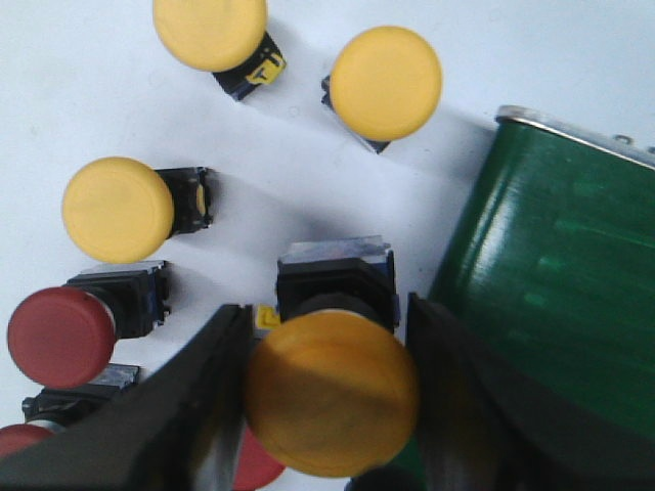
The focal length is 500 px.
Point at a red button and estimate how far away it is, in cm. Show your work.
Pixel: (59, 332)
Opposite edges: (8, 337), (115, 337)
Span in pixels = 115 − 8 = 107 px
Actual span ≈ 3.7 cm
Depth = focal length × actual span ÷ span in pixels = 500 × 3.7 ÷ 107 = 17.3 cm
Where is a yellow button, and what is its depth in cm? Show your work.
Pixel: (117, 209)
Opposite edges: (62, 209), (173, 209)
Span in pixels = 173 − 62 = 111 px
Actual span ≈ 3.8 cm
Depth = focal length × actual span ÷ span in pixels = 500 × 3.8 ÷ 111 = 17.1 cm
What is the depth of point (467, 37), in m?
0.244
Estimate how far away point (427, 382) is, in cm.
10.9
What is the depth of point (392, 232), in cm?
25.5
